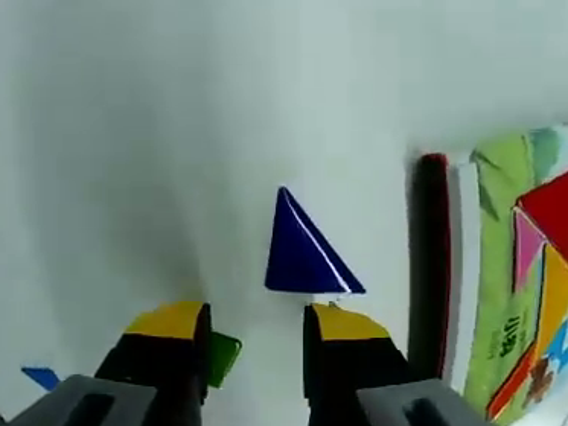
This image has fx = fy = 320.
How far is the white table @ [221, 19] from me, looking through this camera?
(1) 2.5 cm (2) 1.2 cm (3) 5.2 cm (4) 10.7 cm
(4) 10.7 cm
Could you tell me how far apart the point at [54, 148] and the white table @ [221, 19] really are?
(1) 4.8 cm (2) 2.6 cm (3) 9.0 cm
(3) 9.0 cm
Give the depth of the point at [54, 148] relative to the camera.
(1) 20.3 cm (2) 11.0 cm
(2) 11.0 cm
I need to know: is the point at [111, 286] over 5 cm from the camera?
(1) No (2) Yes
(2) Yes
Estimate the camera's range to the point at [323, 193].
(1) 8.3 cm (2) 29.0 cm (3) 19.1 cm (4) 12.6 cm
(4) 12.6 cm
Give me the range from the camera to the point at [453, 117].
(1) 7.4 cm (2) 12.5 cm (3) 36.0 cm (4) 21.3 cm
(2) 12.5 cm
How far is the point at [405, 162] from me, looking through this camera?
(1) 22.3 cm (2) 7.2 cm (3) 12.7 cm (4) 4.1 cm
(3) 12.7 cm
